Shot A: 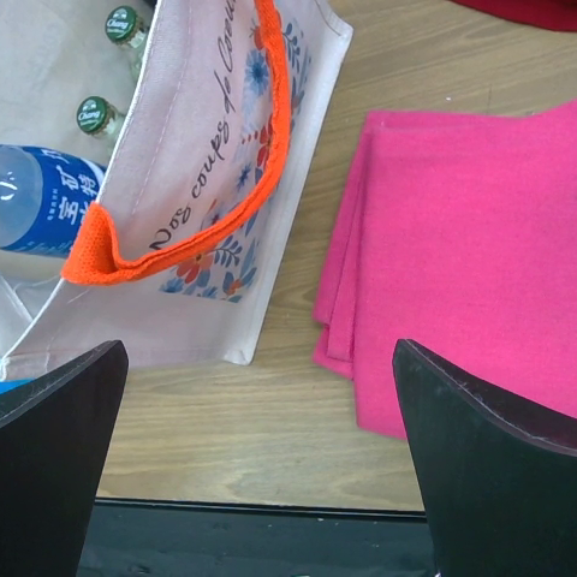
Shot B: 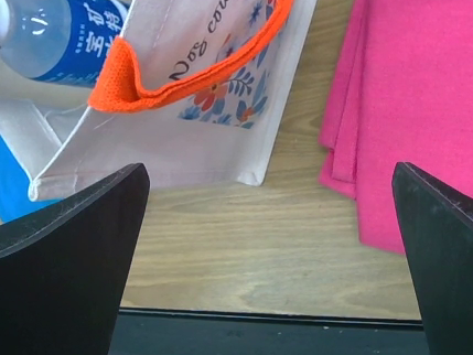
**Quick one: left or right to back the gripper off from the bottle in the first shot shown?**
Right

